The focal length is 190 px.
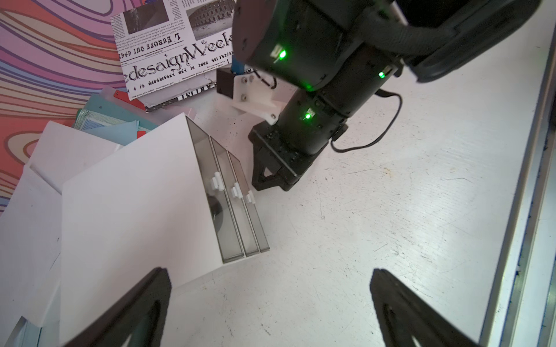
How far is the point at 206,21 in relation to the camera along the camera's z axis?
0.368 m

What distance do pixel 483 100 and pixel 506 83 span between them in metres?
0.042

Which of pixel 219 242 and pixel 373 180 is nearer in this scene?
pixel 219 242

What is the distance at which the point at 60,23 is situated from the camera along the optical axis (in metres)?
0.357

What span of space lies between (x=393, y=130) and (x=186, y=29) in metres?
0.404

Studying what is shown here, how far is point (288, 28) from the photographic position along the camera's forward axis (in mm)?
108

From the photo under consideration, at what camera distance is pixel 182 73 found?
0.345 metres

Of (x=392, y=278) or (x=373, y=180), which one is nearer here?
(x=392, y=278)

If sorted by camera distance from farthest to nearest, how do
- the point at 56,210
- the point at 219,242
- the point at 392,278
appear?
the point at 56,210 → the point at 219,242 → the point at 392,278

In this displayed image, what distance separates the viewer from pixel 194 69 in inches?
13.68

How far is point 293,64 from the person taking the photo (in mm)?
124

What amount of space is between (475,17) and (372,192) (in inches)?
8.21

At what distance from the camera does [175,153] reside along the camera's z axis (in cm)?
20.1

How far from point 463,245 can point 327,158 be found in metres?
0.199

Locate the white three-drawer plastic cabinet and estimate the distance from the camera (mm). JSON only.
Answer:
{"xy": [135, 195], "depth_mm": 199}

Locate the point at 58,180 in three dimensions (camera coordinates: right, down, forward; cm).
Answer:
(-35.7, 1.6, 31.4)

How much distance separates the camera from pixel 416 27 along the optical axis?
4.64 inches

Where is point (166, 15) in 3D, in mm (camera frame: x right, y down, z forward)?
(-215, -278, 372)
